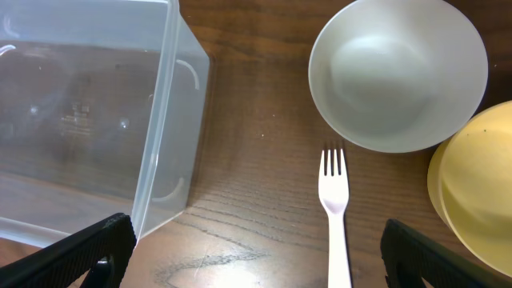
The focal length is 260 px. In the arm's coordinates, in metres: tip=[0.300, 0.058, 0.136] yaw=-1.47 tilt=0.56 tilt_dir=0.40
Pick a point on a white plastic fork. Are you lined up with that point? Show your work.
White plastic fork: at (333, 179)
Where the gripper would land: (283, 196)
Error right in the picture ~ 0.044 m
Error up in the picture ~ 0.016 m
Picture right, in the arm's axes = (cos(yaw), sin(yaw)) = (cos(-1.47), sin(-1.47)) = (0.101, -0.995)
Picture up, in the arm's axes = (-sin(yaw), cos(yaw)) = (0.995, 0.101)
Move = error right * picture right + error up * picture up = 0.044 * (0.101, -0.995) + 0.016 * (0.995, 0.101) = (0.020, -0.042) m
Goal = tip + move = (0.300, 0.058) + (0.020, -0.042) = (0.320, 0.016) m
Distance to move = sqrt(0.020**2 + (-0.042)**2) = 0.047 m
Lined up (within 0.02 m)? 0.047 >= 0.02, so no
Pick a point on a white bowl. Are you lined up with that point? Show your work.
White bowl: at (397, 71)
Where the gripper would land: (283, 196)
Error right in the picture ~ 0.102 m
Error up in the picture ~ 0.111 m
Picture right, in the arm's axes = (cos(yaw), sin(yaw)) = (cos(-1.47), sin(-1.47)) = (0.101, -0.995)
Picture up, in the arm's axes = (-sin(yaw), cos(yaw)) = (0.995, 0.101)
Move = error right * picture right + error up * picture up = 0.102 * (0.101, -0.995) + 0.111 * (0.995, 0.101) = (0.121, -0.090) m
Goal = tip + move = (0.300, 0.058) + (0.121, -0.090) = (0.421, -0.032) m
Distance to move = sqrt(0.121**2 + (-0.090)**2) = 0.151 m
Lined up (within 0.02 m)? 0.151 >= 0.02, so no
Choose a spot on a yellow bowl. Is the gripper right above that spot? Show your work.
Yellow bowl: at (474, 196)
Where the gripper would land: (283, 196)
Error right in the picture ~ 0.156 m
Error up in the picture ~ 0.003 m
Picture right, in the arm's axes = (cos(yaw), sin(yaw)) = (cos(-1.47), sin(-1.47)) = (0.101, -0.995)
Picture up, in the arm's axes = (-sin(yaw), cos(yaw)) = (0.995, 0.101)
Move = error right * picture right + error up * picture up = 0.156 * (0.101, -0.995) + 0.003 * (0.995, 0.101) = (0.019, -0.155) m
Goal = tip + move = (0.300, 0.058) + (0.019, -0.155) = (0.319, -0.097) m
Distance to move = sqrt(0.019**2 + (-0.155)**2) = 0.156 m
Lined up (within 0.02 m)? 0.156 >= 0.02, so no
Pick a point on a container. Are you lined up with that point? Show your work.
Container: at (106, 61)
Where the gripper would land: (283, 196)
Error right in the picture ~ -0.192 m
Error up in the picture ~ 0.141 m
Picture right, in the arm's axes = (cos(yaw), sin(yaw)) = (cos(-1.47), sin(-1.47)) = (0.101, -0.995)
Picture up, in the arm's axes = (-sin(yaw), cos(yaw)) = (0.995, 0.101)
Move = error right * picture right + error up * picture up = -0.192 * (0.101, -0.995) + 0.141 * (0.995, 0.101) = (0.121, 0.205) m
Goal = tip + move = (0.300, 0.058) + (0.121, 0.205) = (0.421, 0.263) m
Distance to move = sqrt(0.121**2 + 0.205**2) = 0.238 m
Lined up (within 0.02 m)? 0.238 >= 0.02, so no
